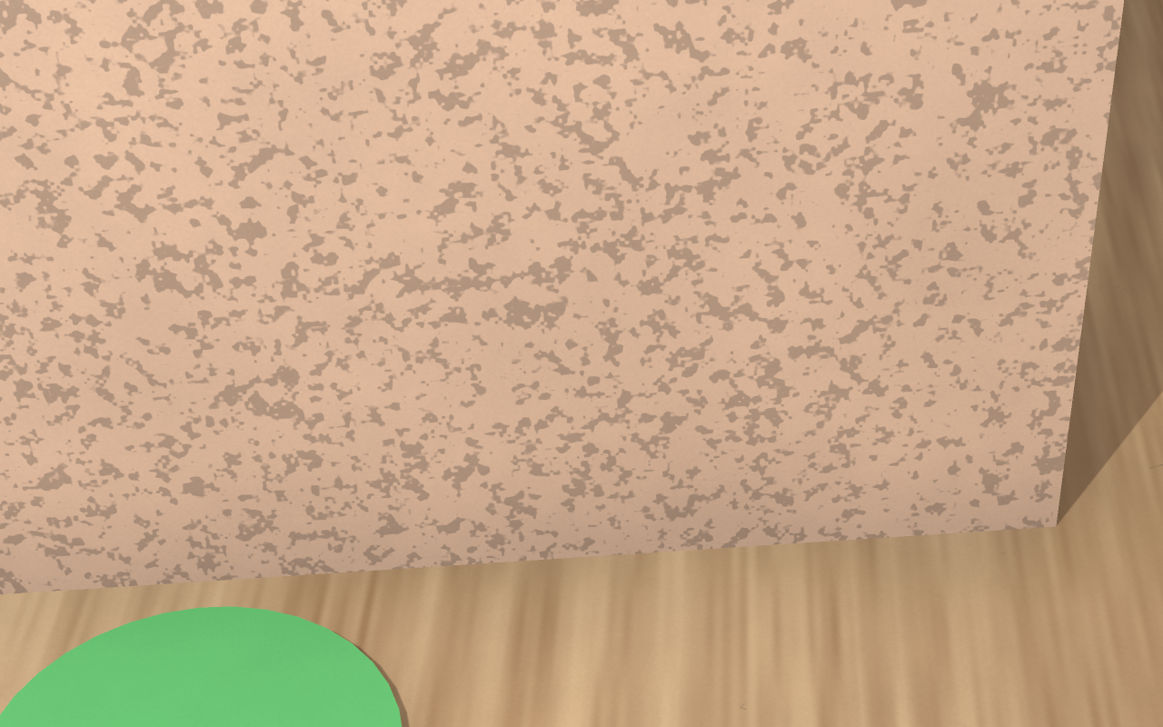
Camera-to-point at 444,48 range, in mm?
429 millimeters.
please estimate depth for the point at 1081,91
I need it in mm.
443 millimeters.
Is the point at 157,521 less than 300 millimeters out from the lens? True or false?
False.
